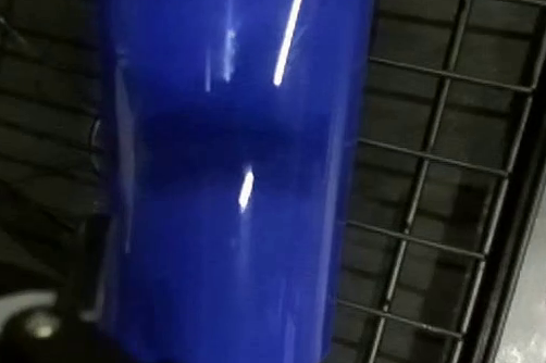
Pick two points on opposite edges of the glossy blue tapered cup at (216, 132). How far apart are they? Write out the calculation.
Physical span ≈ 7.2 cm
Opposite edges: (105, 116), (354, 152)
Span in pixels = √((354 − 105)² + (152 − 116)²) = 252 px
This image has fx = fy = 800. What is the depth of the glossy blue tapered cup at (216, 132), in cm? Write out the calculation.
Depth = focal length × physical span / span in pixels = 800 × 7.2 / 252 = 22.9 cm
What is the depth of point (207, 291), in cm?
21.8
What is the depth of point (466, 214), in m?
0.27
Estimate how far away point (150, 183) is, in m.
0.22
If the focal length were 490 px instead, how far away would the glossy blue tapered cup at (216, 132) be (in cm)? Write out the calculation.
Depth = focal length × physical span / span in pixels = 490 × 7.2 / 252 = 14.0 cm
